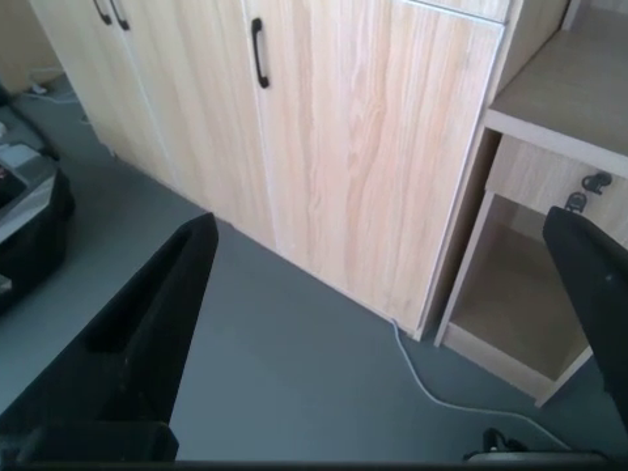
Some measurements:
**Say whether the spot at (398, 111) sits closer to the lens than the spot at (492, 363) does.**
yes

**Less than 200 centimetres from the camera: is that where the spot at (467, 372) is?**
yes

**Find the depth of the spot at (365, 275). Measure in cm.**
96.6 centimetres

**Find the depth of the spot at (590, 394). Measure in cm.**
94.0 centimetres

**How far is it from the spot at (364, 81) over to the spot at (245, 327)? Measure in cm.**
68.2 centimetres

**Is the spot at (364, 81) nearer to the point the photo was taken from than the spot at (245, 327)?**
yes

